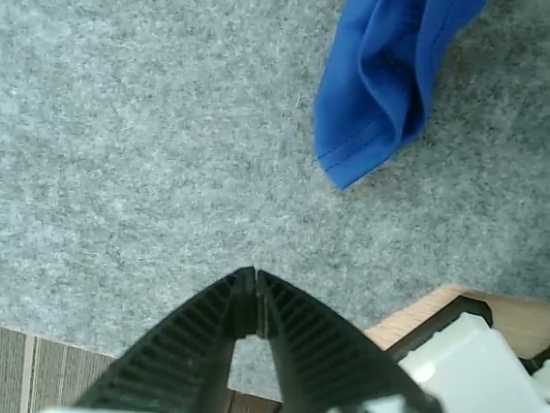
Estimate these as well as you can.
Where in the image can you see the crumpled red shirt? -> not in frame
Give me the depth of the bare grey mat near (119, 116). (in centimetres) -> 19
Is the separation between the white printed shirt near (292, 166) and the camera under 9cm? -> no white printed shirt in view
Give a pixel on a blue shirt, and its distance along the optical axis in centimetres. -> (390, 69), 15cm
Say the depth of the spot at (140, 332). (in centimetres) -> 22
